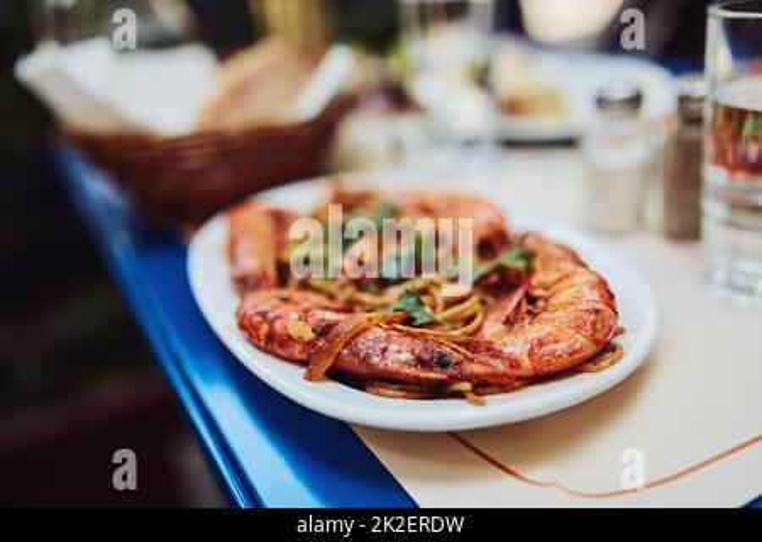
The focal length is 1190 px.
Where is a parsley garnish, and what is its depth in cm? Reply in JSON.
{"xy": [505, 263], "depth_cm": 72.3}
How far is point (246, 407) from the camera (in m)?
0.696
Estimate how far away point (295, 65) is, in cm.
106.0
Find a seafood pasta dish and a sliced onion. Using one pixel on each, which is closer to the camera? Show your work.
Seafood pasta dish: at (417, 295), depth: about 71.3 cm
Sliced onion: at (344, 337), depth: about 64.4 cm
Depths: 64.4 < 71.3
Answer: sliced onion
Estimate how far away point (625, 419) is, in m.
0.647
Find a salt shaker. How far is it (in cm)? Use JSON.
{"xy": [684, 163], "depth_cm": 82.0}
